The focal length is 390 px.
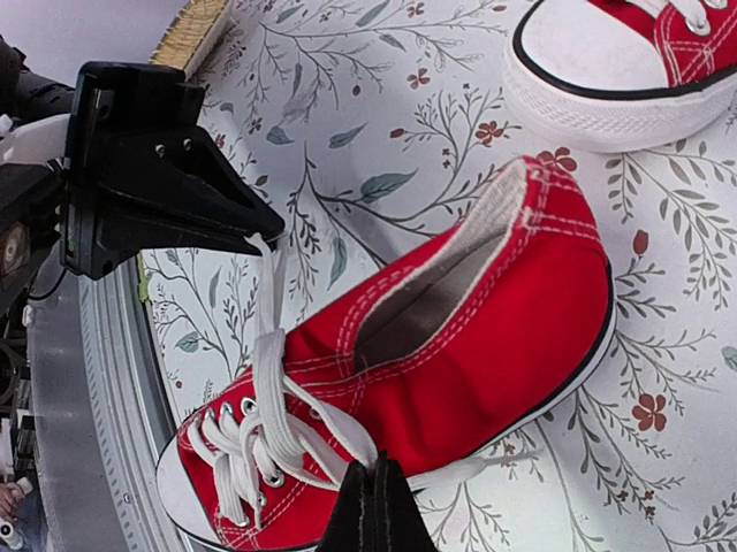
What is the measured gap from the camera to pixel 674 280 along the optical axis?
113 mm

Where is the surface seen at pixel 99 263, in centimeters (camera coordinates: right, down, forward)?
(-12.4, -0.4, 15.1)

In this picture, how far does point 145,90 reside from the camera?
0.479ft

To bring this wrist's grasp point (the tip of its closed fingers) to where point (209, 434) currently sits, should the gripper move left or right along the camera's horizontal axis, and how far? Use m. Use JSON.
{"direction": "left", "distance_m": 0.071}

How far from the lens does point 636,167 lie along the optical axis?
0.128 m

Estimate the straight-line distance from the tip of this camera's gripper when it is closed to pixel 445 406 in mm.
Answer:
31

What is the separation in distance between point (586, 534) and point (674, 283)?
3.85 inches

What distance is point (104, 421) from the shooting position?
12.38 inches

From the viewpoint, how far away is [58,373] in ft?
1.448

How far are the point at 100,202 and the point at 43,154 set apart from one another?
4.2 cm

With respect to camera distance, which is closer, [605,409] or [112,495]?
[605,409]

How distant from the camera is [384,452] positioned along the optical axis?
9.4 cm

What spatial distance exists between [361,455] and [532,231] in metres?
0.067

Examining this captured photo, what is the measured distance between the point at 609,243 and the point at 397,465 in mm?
110

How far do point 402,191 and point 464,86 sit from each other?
0.064 meters

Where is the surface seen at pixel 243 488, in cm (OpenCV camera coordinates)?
(-5.4, 9.2, 14.6)

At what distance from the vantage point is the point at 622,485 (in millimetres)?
106

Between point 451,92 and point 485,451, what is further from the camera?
point 451,92

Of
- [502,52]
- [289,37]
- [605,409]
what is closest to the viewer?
[605,409]

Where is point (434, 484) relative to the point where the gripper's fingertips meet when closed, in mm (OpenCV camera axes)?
(23, 27, 39)

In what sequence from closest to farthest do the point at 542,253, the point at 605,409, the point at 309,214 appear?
1. the point at 542,253
2. the point at 605,409
3. the point at 309,214

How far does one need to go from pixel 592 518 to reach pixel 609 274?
0.297ft

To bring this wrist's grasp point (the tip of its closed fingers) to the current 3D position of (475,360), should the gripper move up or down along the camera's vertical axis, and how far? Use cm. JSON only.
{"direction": "up", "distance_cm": 2.8}

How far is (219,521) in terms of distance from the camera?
150 millimetres

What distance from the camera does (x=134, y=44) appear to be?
489 mm

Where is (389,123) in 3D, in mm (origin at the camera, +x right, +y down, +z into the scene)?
(10, -80, 199)

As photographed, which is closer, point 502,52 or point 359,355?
point 359,355
